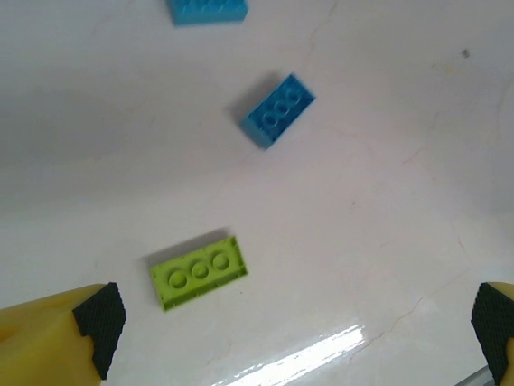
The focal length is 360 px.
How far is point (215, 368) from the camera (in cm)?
25.2
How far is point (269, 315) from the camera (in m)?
0.276
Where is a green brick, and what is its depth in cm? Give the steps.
Pixel: (187, 277)
Edge pixels: (155, 290), (241, 256)
Size in pixels = √((241 - 155)² + (290 - 256)²) = 92 px
Real size ≈ 6.3 cm
Distance from the camera = focal length · real size / size in pixels = 360 · 6.3 / 92 = 24.7 cm
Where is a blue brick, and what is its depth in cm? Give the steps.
Pixel: (282, 108)
Edge pixels: (265, 100), (290, 124)
Size in pixels = √((290 - 265)² + (124 - 100)²) = 35 px
Real size ≈ 2.9 cm
Distance from the camera = focal length · real size / size in pixels = 360 · 2.9 / 35 = 29.8 cm
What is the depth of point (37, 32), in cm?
25.2
